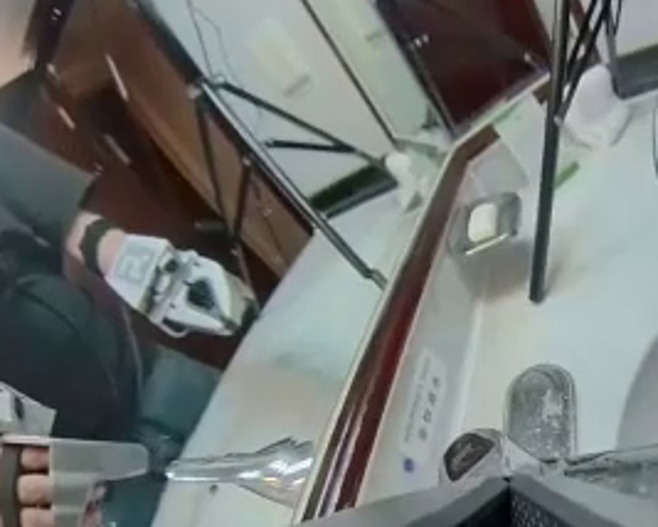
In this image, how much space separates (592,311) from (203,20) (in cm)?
98.1

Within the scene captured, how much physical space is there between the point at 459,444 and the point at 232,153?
621mm

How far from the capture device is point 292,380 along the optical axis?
62.4 cm

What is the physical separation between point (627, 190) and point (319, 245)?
0.778 m

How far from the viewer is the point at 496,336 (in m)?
0.367

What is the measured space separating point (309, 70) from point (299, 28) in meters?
0.093

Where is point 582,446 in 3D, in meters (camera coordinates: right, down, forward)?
(0.180, 0.145, 0.216)

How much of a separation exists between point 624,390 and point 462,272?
0.226m

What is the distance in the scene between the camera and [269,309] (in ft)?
3.034

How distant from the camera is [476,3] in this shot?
63.3 cm

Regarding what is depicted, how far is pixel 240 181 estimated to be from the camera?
714mm

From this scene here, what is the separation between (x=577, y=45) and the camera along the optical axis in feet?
0.910

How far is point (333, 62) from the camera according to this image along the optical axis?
80.7 centimetres

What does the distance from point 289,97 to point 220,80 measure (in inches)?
10.79

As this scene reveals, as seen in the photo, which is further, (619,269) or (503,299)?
(503,299)

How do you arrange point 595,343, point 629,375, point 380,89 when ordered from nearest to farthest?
point 629,375
point 595,343
point 380,89

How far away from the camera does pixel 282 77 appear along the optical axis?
0.860 m

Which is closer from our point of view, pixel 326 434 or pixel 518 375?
pixel 326 434

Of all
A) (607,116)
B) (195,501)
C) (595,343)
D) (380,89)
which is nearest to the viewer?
(595,343)

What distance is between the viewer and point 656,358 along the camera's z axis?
8.56 inches

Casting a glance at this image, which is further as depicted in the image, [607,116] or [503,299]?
[607,116]

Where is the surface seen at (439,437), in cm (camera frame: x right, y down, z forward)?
(8.9, 15.7, 30.6)

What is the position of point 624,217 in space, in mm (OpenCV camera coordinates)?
(344, -64, 348)
